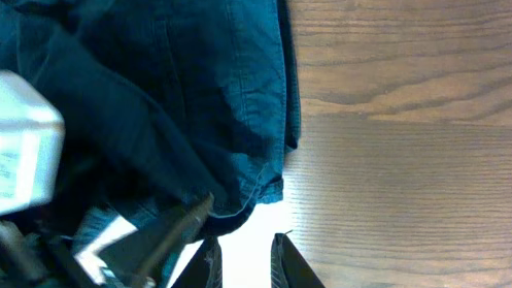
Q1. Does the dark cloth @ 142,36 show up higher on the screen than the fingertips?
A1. Yes.

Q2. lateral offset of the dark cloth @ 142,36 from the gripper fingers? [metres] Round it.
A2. Maybe 0.10 metres to the left.

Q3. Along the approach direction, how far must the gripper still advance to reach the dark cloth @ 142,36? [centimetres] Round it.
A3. 25 centimetres from the fingertips.

